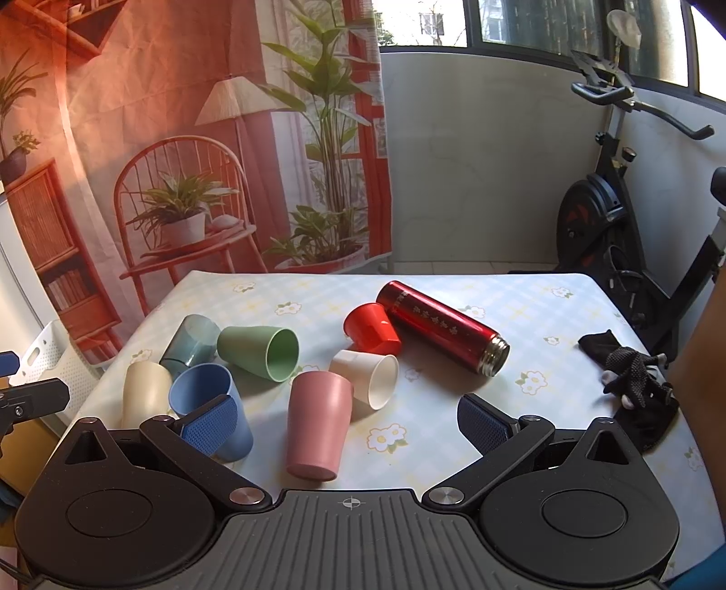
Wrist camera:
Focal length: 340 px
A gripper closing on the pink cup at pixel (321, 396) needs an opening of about 6.2 centimeters.
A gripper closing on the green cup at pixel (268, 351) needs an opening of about 6.2 centimeters.
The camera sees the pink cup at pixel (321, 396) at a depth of 34.2 centimeters.
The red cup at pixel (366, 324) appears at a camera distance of 44.4 centimeters.
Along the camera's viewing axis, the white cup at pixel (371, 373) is 36.6 centimeters out.
